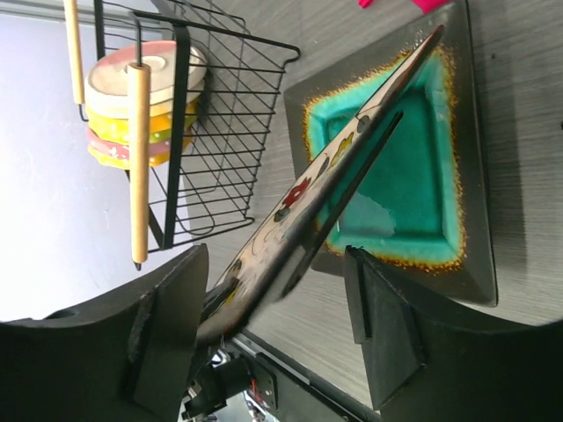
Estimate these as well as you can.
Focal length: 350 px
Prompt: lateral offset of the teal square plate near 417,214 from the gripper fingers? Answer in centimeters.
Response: right by 11.4 cm

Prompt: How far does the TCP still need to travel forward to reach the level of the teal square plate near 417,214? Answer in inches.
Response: 3.9 in

